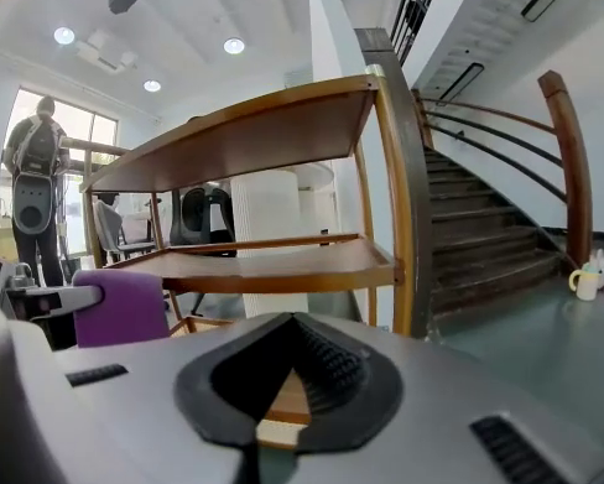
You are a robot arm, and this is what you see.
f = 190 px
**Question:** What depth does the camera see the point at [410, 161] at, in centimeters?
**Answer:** 52.8 centimeters

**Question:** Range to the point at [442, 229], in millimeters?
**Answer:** 1080 millimeters

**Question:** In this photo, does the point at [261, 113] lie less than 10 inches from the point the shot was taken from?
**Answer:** yes

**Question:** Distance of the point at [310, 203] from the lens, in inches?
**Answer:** 55.1 inches

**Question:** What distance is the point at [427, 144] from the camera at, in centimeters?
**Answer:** 229.6 centimeters

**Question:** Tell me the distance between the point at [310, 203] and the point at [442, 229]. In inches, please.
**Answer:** 37.5 inches

